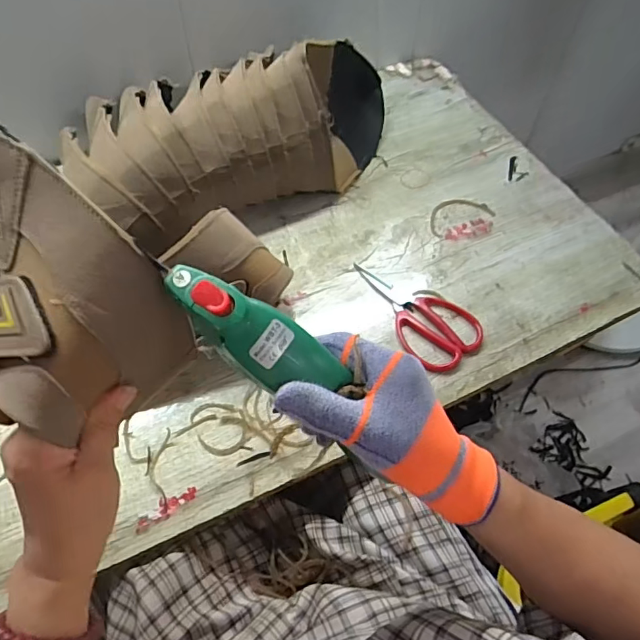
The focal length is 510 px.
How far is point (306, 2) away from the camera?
828 millimetres

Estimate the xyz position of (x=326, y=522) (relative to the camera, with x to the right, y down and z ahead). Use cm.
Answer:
(0.7, 22.8, 54.6)

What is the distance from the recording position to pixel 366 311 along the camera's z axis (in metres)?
0.657

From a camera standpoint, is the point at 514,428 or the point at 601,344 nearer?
the point at 514,428

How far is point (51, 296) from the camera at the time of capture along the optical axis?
273 millimetres

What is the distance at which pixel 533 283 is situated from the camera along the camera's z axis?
2.272ft

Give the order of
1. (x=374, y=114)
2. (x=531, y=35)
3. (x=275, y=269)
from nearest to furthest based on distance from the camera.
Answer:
(x=275, y=269) < (x=374, y=114) < (x=531, y=35)

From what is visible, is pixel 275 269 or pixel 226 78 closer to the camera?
pixel 275 269

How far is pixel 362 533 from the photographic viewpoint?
21.16 inches

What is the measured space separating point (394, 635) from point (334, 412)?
18.4 cm

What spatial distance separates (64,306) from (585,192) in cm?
192.9

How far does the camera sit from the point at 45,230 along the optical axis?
0.282 m

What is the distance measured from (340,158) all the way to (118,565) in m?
0.627

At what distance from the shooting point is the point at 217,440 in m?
0.545

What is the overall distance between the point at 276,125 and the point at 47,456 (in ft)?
1.732

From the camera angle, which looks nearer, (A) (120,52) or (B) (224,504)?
(B) (224,504)

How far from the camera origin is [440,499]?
0.301 meters

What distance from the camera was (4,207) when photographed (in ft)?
0.953

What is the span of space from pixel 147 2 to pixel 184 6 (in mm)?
50

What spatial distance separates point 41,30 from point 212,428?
1.968ft

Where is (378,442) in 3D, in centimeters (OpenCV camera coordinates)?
(3.3, 7.0, 28.2)

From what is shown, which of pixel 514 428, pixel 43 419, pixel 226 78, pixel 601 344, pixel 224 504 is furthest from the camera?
pixel 601 344

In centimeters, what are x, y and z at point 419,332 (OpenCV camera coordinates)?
(12.4, 1.9, 63.6)
